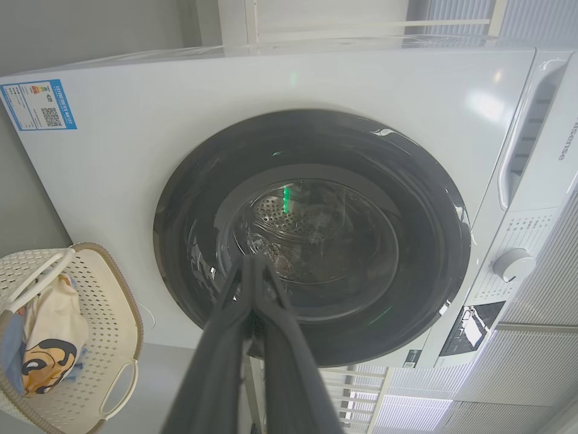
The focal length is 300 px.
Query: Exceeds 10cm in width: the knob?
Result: no
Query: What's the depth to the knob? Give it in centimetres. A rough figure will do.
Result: 41
